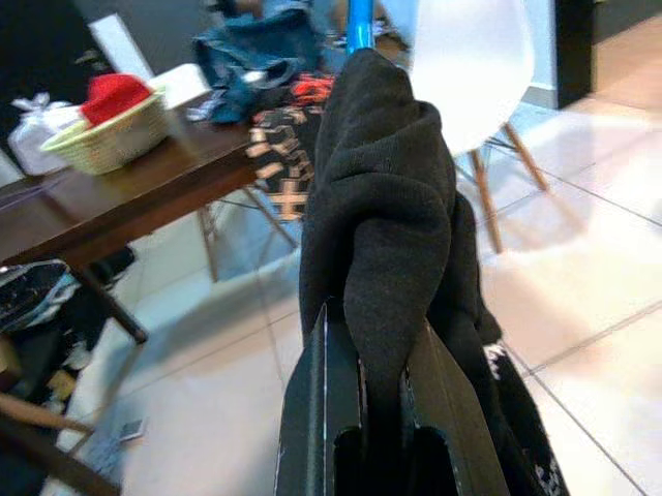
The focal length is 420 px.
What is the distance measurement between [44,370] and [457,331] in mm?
1019

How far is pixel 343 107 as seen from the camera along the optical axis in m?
0.127

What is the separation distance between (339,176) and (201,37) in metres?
0.905

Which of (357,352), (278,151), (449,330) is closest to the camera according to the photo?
(357,352)

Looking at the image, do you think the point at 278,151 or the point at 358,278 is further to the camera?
the point at 278,151

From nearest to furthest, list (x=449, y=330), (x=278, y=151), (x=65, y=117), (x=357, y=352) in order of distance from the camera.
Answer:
(x=357, y=352), (x=449, y=330), (x=278, y=151), (x=65, y=117)

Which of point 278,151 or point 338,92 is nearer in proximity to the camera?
point 338,92

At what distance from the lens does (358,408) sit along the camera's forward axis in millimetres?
65

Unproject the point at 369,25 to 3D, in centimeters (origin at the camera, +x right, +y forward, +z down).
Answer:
(1.8, 19.3, -10.1)

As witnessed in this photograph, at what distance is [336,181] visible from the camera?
9.6cm

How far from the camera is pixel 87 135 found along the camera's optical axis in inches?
31.98

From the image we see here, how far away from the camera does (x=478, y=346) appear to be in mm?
110

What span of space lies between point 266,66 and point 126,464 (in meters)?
1.084

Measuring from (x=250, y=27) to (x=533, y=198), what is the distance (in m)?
0.959

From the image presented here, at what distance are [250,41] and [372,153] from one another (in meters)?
0.907

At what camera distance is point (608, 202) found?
46.32 inches

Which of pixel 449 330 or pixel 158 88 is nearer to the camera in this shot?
pixel 449 330

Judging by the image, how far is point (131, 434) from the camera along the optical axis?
1.169 meters

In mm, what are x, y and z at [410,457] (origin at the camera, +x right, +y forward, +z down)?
(12, 64, 33)

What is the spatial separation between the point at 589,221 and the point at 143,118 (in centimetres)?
115.5

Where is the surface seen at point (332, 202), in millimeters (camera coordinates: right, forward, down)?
(0, 93, -9)

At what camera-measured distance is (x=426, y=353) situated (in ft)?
0.241

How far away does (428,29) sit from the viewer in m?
1.201
